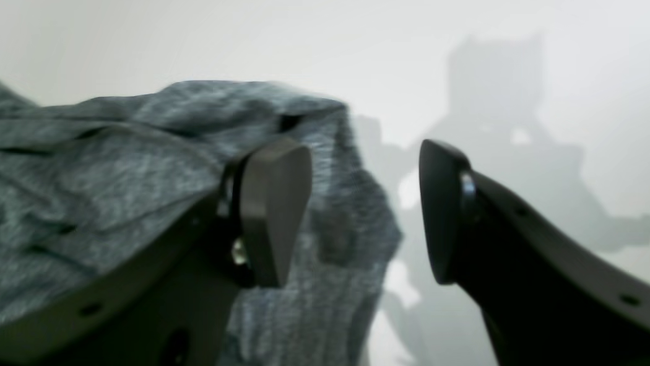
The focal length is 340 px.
[request] What distance is there between point (x=171, y=9) and point (x=358, y=54) (cm)? Answer in JSON.
[reply] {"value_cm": 12.9}
[request] Which is farther out, point (x=374, y=54) or point (x=132, y=65)? Answer in JSON.
[reply] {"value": "point (x=132, y=65)"}
[request] what is distance of point (x=171, y=9) to the camera
Measure in cm. Answer in JSON.
[reply] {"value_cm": 22.9}
[request] What depth would a depth sensor at the camera report for point (x=526, y=147) (cm)? Answer in JSON.
[reply] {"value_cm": 17.9}
[request] how far away is point (x=358, y=54) from the camera in this shot
Measure in cm. Answer in JSON.
[reply] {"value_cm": 20.4}
